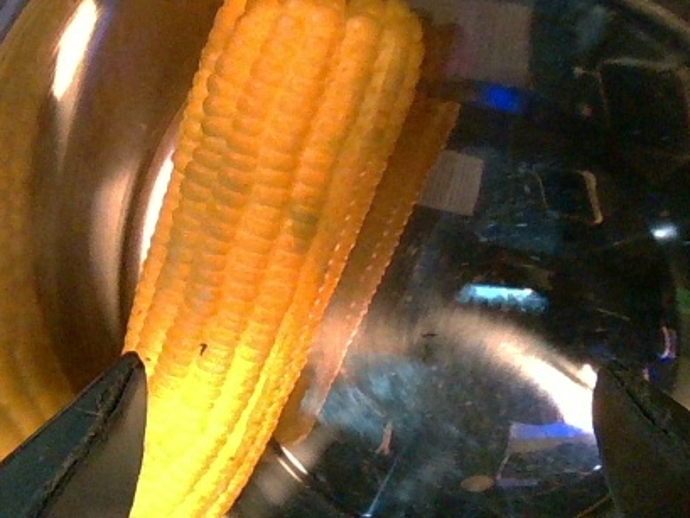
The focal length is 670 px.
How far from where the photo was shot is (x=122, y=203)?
7.96 inches

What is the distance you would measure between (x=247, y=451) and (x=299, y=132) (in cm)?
8.8

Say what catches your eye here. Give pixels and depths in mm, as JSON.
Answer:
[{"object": "corn", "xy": [279, 240], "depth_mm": 158}]

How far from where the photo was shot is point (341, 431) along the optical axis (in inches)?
8.64

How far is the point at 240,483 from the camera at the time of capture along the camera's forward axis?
0.188 m

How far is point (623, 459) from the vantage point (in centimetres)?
9.7

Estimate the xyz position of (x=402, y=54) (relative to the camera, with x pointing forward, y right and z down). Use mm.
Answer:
(154, 13, -47)

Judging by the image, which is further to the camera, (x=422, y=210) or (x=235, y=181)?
(x=422, y=210)

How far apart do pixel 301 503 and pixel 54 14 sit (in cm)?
16.5

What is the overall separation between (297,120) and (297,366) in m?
0.068

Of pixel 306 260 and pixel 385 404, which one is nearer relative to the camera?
pixel 306 260

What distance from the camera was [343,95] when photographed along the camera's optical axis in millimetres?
150

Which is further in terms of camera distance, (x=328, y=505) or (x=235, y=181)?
(x=328, y=505)

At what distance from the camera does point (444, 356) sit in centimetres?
20.3

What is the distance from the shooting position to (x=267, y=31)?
0.481 ft

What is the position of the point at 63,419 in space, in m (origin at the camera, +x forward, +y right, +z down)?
(0.084, -0.036, 0.020)

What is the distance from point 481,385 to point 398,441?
0.108 ft

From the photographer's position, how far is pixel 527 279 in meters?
0.191
